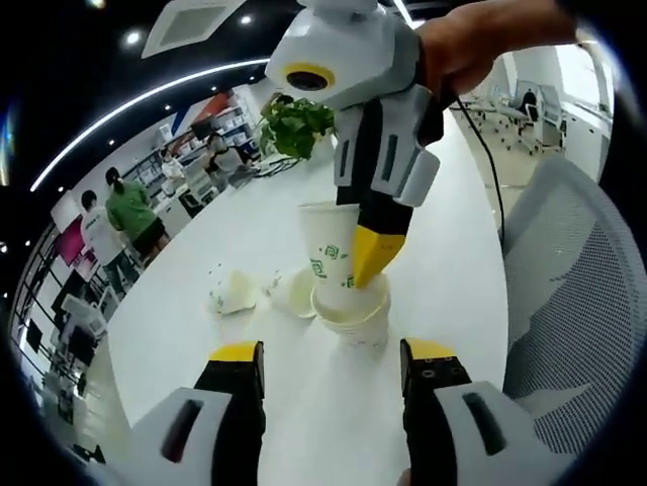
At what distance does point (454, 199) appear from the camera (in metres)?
0.395

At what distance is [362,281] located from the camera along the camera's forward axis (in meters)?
0.150

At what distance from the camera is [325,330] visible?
0.283 m

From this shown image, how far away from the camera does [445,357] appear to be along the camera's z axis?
0.079 m

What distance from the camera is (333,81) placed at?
0.317ft

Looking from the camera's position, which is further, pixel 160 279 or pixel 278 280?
pixel 160 279

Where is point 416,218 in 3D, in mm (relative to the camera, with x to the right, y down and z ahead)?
(172, -51, 397)

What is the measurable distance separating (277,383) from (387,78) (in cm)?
32.9

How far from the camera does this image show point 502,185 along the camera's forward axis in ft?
5.206

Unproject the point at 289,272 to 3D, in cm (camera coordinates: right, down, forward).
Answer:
(-5.6, 4.1, 30.0)

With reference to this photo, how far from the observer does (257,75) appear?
4.639 m

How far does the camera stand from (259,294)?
382mm

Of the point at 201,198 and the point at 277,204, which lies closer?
the point at 277,204

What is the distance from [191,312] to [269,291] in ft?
0.864

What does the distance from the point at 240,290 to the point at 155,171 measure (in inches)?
194.06

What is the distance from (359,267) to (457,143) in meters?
0.758

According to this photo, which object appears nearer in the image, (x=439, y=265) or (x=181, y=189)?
(x=439, y=265)

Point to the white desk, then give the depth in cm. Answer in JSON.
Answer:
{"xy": [333, 405], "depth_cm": 19.8}
